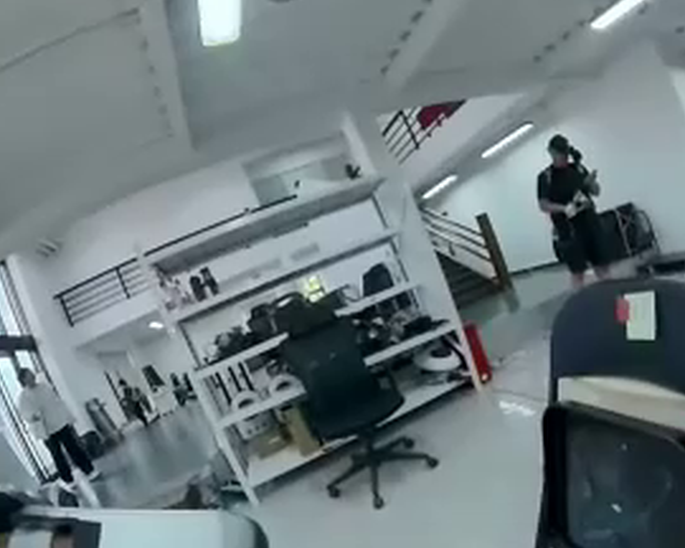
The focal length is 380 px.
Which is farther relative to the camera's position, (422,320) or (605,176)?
(605,176)

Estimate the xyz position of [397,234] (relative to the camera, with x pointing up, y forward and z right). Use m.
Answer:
(0.338, 3.272, 0.457)

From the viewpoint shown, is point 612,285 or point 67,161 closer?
point 612,285

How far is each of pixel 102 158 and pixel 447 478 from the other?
329.4 cm

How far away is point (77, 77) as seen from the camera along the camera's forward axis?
1927 millimetres

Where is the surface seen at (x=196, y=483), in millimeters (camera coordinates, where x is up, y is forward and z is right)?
(-1591, 2559, -1166)

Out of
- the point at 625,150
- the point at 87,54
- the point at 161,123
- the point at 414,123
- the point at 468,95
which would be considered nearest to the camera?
the point at 87,54

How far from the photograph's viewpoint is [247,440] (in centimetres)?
284.5

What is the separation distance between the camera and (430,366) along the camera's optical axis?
2.86 metres

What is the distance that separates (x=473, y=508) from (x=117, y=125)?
127.90 inches

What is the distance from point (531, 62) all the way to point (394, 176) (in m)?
2.69

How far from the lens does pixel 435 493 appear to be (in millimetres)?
1662

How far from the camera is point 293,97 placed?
11.047 feet

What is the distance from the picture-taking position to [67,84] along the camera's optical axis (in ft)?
6.33

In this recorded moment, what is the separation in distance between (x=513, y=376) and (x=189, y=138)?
10.303 ft

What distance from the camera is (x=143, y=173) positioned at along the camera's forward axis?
294.7cm

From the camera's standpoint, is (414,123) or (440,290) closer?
(440,290)

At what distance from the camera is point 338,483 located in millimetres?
1995

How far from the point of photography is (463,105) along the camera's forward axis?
5567mm

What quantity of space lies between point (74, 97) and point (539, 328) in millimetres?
4282

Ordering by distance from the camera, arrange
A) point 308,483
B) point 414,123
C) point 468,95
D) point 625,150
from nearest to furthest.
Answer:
point 308,483
point 468,95
point 625,150
point 414,123

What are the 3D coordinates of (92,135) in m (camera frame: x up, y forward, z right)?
(1.061, 2.481, -1.734)

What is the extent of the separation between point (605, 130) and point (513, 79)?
1645 mm
